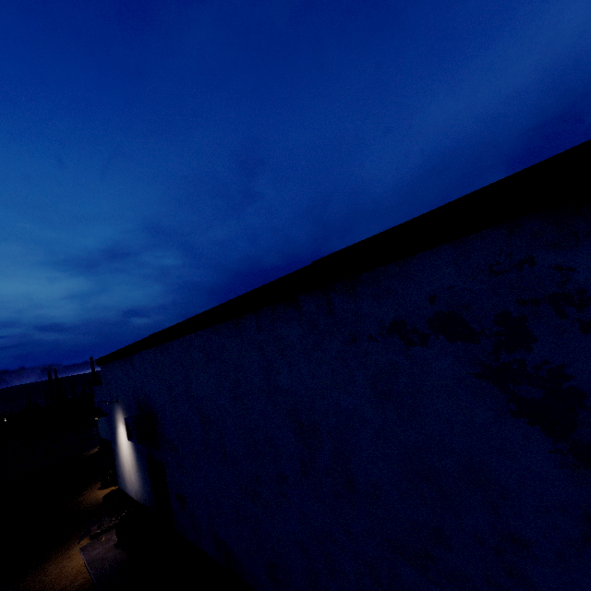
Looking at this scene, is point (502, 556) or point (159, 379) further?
point (159, 379)

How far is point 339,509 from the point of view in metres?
3.18

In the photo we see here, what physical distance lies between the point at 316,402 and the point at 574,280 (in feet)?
8.05

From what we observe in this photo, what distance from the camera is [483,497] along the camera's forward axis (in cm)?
219

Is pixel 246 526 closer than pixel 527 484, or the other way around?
pixel 527 484

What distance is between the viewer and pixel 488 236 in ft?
6.70

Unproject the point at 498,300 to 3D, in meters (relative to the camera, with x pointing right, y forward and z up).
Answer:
(1.39, 2.03, -0.03)

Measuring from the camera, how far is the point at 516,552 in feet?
6.79

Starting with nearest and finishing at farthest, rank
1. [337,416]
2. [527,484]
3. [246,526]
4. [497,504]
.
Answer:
[527,484] → [497,504] → [337,416] → [246,526]

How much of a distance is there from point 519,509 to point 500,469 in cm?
26

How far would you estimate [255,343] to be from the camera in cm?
398

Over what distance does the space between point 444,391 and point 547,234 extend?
4.27 ft

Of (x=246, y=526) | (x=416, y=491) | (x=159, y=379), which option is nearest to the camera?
(x=416, y=491)

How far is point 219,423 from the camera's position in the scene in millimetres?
4824

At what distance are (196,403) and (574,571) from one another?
4984 mm

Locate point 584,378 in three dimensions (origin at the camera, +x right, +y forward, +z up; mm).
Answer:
(1720, 1762, -493)

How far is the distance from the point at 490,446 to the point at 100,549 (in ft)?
34.1

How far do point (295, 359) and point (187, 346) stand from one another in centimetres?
276

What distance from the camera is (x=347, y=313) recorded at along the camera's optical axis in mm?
2904

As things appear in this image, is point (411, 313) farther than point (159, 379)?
No

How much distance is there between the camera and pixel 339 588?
3.27m

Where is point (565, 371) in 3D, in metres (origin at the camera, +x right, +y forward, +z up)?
(1.66, 1.82, -0.47)

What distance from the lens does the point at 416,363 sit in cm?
247
